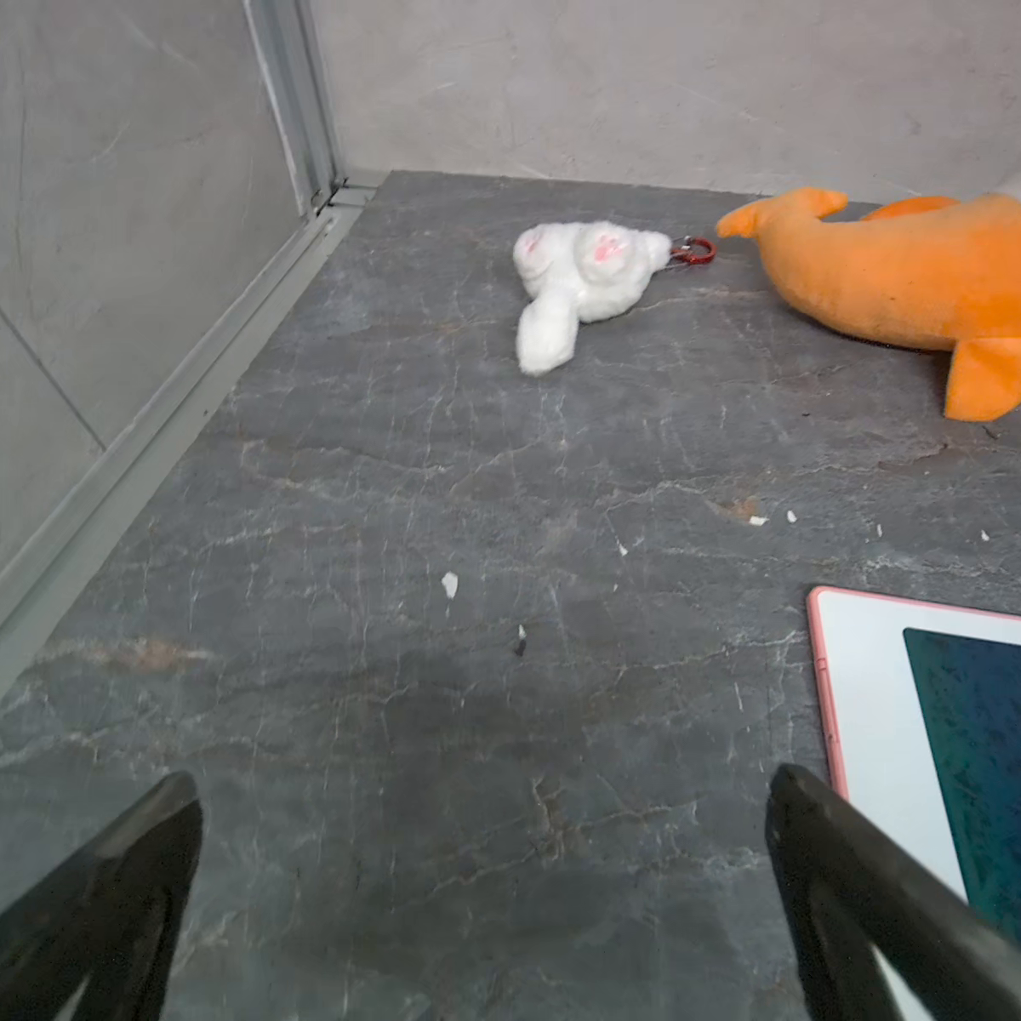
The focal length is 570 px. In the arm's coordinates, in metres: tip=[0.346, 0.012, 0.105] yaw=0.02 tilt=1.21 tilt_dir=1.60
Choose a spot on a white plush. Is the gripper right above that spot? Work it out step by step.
White plush: pixel (584, 267)
Where the gripper would land: (498, 912)
Error right in the picture ≈ 0.051 m
Error up in the picture ≈ 0.249 m
Picture right, in the arm's axes = (cos(yaw), sin(yaw)) = (cos(0.02), sin(0.02)) = (1.000, 0.020)
Picture up, in the arm's axes = (-sin(yaw), cos(yaw)) = (-0.020, 1.000)
Move = error right × picture right + error up × picture up = 0.051 × (1.000, 0.020) + 0.249 × (-0.020, 1.000) = (0.046, 0.250) m
Target = tip + move = (0.346, 0.012) + (0.046, 0.250) = (0.392, 0.262) m
Distance to move = √(0.046² + 0.250²) = 0.254 m
Lined up (within 0.02 m)? 0.254 ≥ 0.02, so no
